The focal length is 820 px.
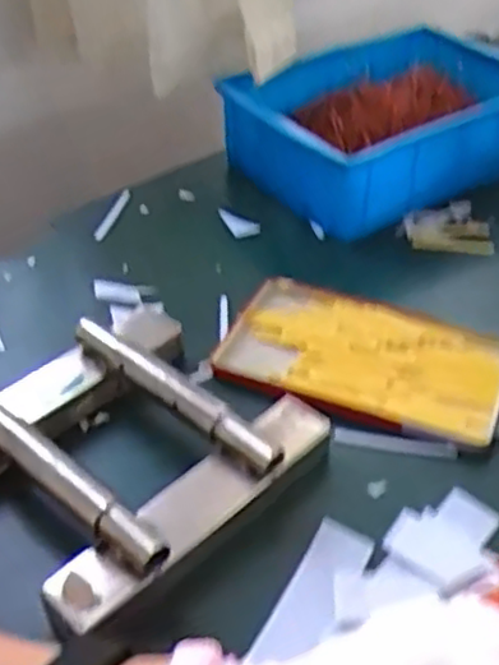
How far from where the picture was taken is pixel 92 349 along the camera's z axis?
0.558 m

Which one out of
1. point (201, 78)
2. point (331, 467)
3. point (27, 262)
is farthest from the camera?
point (201, 78)

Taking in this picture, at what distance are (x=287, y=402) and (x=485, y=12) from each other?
4.687 ft

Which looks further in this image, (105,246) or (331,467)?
(105,246)

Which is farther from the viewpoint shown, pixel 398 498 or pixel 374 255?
pixel 374 255

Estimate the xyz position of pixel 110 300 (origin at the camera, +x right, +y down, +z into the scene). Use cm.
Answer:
(-10.9, -2.5, 64.8)

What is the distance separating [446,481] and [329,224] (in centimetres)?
28.9

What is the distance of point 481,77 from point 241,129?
242 millimetres

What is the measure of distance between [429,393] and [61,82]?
694 millimetres

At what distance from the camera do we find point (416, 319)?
62.1 cm

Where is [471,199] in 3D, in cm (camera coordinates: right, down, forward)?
(20.8, -12.4, 76.7)

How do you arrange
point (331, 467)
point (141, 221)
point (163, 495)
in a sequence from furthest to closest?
1. point (141, 221)
2. point (331, 467)
3. point (163, 495)

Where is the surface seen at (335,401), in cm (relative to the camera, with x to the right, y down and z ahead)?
(5.8, 4.7, 55.4)

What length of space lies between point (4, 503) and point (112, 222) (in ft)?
0.967

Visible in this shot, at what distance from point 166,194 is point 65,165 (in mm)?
364

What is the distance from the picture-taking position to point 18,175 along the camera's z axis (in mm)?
1084

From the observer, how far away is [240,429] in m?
0.481

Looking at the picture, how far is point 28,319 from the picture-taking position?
2.074 ft

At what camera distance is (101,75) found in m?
0.986

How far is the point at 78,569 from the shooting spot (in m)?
0.438

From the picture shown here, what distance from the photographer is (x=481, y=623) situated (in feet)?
0.864

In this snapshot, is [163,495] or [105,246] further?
[105,246]

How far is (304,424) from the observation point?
1.700ft
